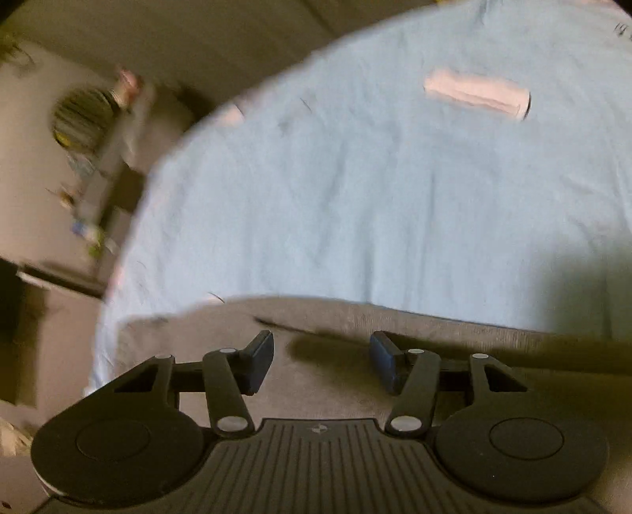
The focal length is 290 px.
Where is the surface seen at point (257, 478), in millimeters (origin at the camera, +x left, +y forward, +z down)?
(11, 42, 37)

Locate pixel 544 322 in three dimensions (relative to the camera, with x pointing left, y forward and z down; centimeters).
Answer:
(-9.6, 9.7, 2.2)

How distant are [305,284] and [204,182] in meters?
0.298

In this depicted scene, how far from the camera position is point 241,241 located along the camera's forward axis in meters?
0.275

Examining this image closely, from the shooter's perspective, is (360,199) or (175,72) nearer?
(360,199)

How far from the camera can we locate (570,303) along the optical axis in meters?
0.091

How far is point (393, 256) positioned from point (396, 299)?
0.025 meters

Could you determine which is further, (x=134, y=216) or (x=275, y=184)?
(x=134, y=216)

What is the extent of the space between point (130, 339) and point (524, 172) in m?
0.421

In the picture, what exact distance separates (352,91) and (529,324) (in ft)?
0.777

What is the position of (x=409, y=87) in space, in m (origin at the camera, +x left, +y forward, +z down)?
(-0.070, 0.189, -0.141)

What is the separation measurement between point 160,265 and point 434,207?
0.425 meters

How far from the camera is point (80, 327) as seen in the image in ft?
4.402

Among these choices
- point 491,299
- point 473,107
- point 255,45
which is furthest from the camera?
point 255,45

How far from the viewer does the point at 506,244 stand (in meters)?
0.119

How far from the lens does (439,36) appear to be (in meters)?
0.190

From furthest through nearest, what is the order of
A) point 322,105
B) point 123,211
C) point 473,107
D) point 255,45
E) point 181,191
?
point 123,211
point 255,45
point 181,191
point 322,105
point 473,107

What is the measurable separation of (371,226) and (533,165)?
0.104m

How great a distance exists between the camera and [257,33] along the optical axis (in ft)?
2.932

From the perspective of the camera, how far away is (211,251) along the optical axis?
312 mm

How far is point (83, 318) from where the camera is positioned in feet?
4.427

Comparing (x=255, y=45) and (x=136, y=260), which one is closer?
(x=136, y=260)

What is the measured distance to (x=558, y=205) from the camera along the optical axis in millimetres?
104
